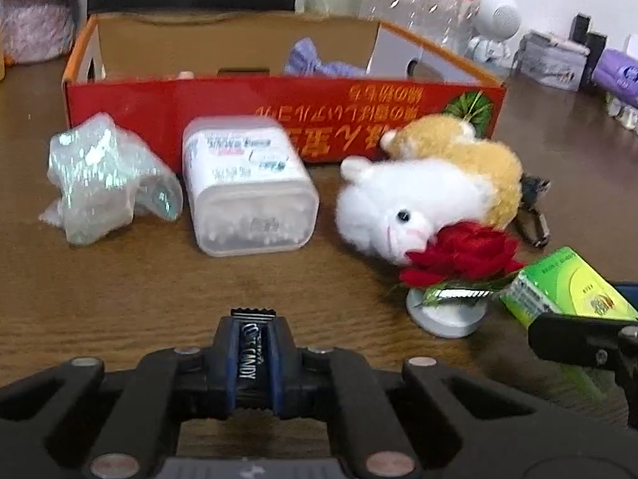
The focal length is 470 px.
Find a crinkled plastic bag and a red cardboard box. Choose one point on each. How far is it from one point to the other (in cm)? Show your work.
Crinkled plastic bag: pixel (107, 176), depth: about 22.5 cm
Red cardboard box: pixel (125, 63), depth: about 46.7 cm
Difference in the image plane: about 15.4 cm
Depth difference = 46.7 - 22.5 = 24.2 cm
Total distance = sqrt(difference in the image plane^2 + depth difference^2) = sqrt(15.4^2 + 24.2^2) = 28.7 cm
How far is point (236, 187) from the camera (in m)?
0.231
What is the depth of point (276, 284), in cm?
23.3
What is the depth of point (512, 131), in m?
0.446
